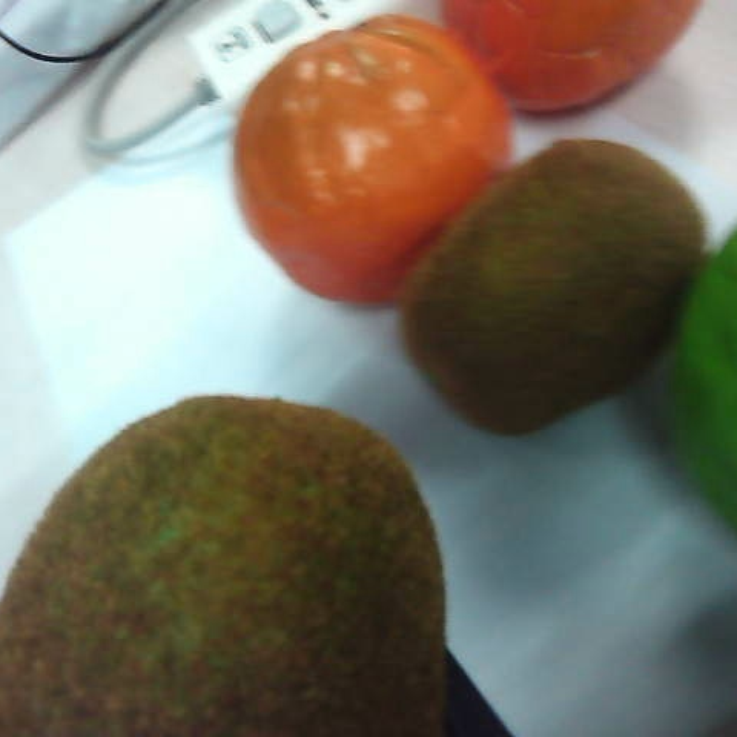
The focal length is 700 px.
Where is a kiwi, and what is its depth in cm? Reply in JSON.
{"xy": [539, 306], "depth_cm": 14.5}
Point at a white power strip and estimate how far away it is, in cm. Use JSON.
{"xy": [240, 45], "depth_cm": 26.8}
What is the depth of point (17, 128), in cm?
37.0
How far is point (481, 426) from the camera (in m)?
0.174
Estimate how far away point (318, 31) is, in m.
0.254
